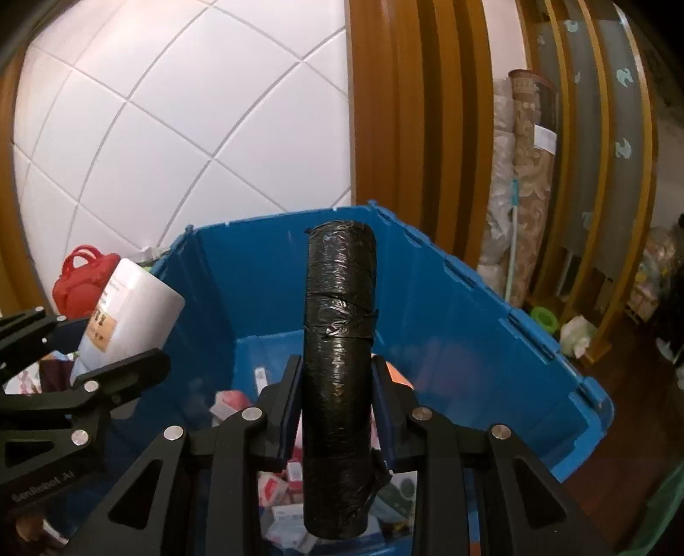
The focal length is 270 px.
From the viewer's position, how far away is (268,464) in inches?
2.43

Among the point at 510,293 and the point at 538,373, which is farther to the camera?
the point at 510,293

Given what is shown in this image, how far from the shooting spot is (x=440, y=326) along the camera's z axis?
319 millimetres

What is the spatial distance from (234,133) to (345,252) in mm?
783

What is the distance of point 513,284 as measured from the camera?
0.955 meters

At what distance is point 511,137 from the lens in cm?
74.3

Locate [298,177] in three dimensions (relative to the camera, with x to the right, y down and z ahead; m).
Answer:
(-0.137, -0.321, 0.802)

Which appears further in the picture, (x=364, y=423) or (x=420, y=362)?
(x=420, y=362)

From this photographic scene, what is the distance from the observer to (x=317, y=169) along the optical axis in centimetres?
80.2

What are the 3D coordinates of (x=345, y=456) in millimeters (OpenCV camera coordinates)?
(2, 72, 90)

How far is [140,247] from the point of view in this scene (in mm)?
752

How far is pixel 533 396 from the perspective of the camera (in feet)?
0.550

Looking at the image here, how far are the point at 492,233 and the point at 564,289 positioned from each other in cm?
65.4

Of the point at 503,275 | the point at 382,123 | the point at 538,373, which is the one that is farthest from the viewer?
the point at 503,275

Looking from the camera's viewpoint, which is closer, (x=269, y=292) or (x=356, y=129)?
(x=269, y=292)

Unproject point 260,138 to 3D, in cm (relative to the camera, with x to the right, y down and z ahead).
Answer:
(-24.6, -43.3, 71.3)

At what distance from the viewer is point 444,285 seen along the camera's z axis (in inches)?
12.10

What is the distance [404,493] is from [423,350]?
7.90 inches

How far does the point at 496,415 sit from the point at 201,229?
1.921 feet

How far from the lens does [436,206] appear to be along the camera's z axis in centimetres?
79.3

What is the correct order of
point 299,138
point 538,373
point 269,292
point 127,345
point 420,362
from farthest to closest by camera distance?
point 299,138, point 269,292, point 420,362, point 538,373, point 127,345

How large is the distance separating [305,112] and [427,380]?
0.786 m

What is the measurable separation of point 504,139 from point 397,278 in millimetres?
778
